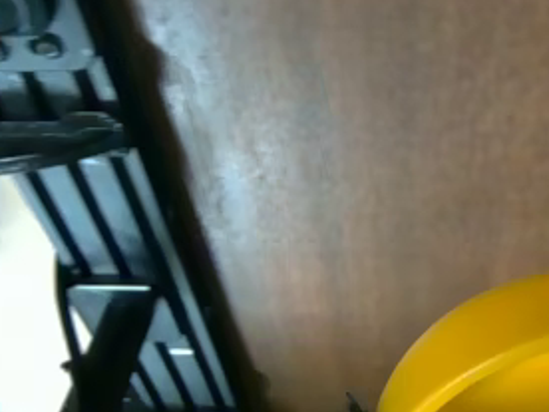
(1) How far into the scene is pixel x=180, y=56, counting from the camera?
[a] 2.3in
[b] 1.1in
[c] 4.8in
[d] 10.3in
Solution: d
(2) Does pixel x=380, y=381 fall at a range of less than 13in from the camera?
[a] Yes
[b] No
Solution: b
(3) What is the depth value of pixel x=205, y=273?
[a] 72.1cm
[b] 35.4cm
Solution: b
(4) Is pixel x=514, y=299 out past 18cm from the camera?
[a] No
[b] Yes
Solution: a
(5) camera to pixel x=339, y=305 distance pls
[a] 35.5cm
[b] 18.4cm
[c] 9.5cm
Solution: a
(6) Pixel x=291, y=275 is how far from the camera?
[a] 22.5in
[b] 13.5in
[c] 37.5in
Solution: b
